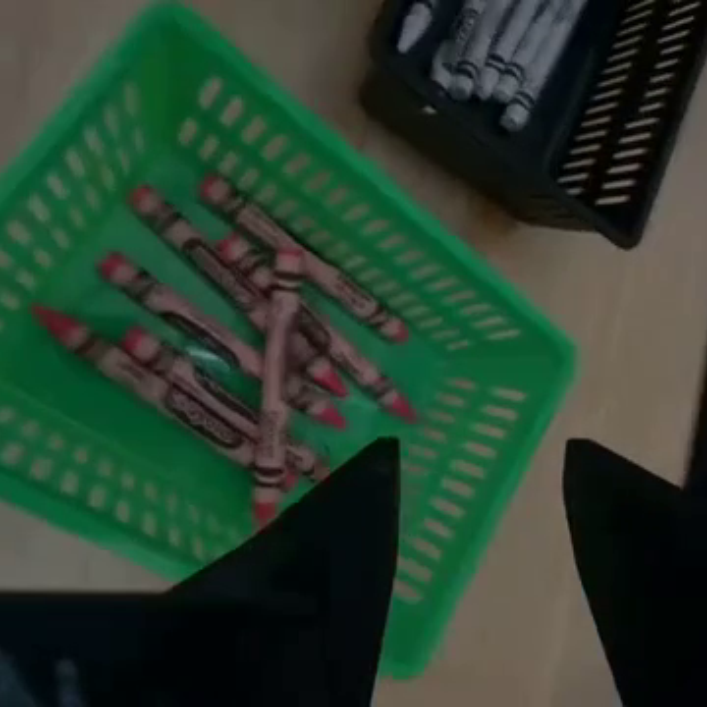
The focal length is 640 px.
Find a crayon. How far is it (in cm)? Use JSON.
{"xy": [224, 199], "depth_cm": 20.0}
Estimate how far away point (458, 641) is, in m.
0.25
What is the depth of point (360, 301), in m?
0.22
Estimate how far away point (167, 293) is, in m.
0.19
